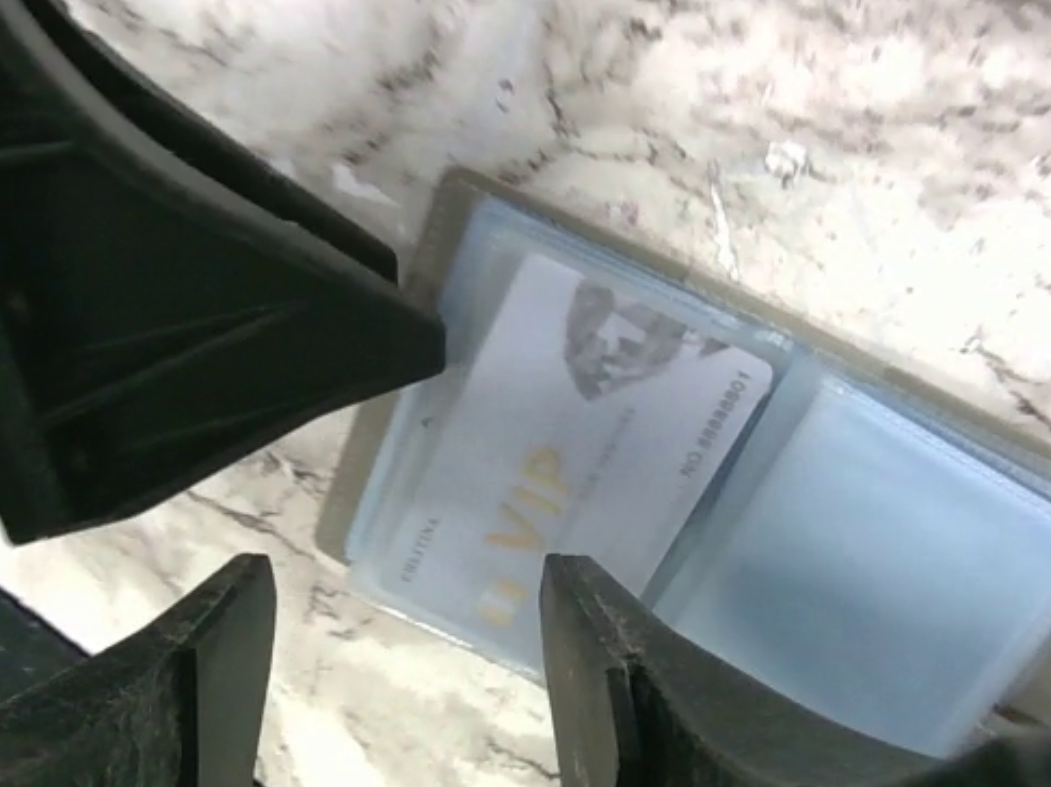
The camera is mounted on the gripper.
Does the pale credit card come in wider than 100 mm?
no
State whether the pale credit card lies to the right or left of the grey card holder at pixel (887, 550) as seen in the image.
left
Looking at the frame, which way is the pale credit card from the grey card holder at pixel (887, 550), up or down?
up
